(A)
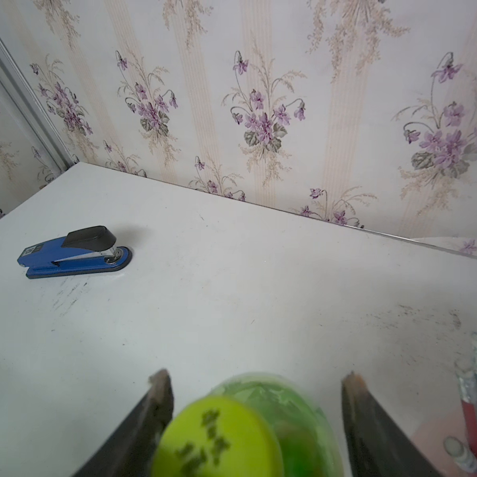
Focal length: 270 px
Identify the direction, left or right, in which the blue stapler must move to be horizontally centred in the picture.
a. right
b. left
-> a. right
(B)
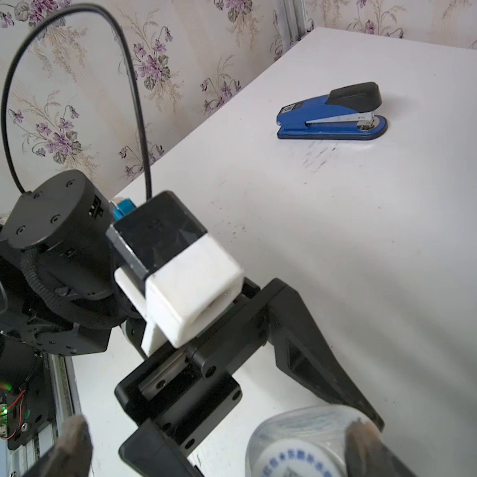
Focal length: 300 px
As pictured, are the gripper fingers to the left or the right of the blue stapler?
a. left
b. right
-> a. left
